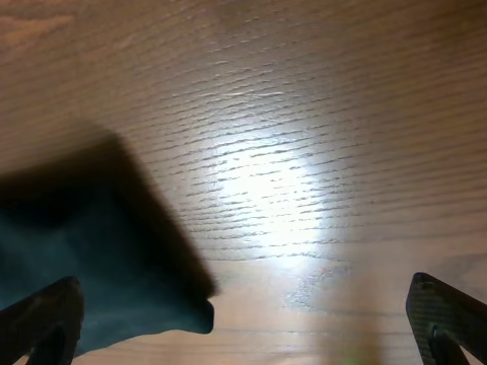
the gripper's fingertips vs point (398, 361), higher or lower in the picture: higher
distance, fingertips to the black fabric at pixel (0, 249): 15.9 cm
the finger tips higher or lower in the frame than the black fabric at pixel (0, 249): lower
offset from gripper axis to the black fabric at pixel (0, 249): 13.4 cm left and 3.8 cm down
